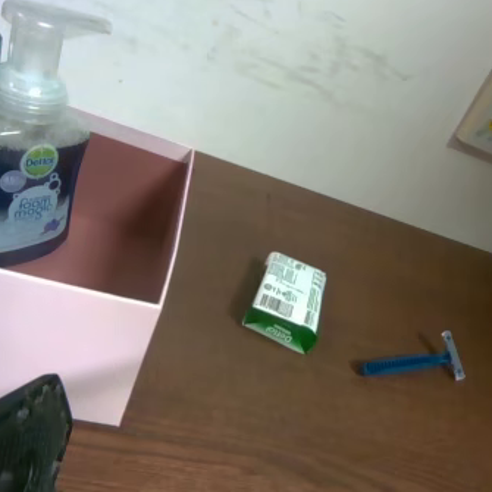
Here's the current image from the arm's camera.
<question>If the gripper moves 120 millimeters in the direction it points, is it still short of the blue razor, or not? Yes or no?</question>
<answer>Yes.</answer>
<question>Where's the blue razor relative to the claw, left or right?</question>
<answer>right</answer>
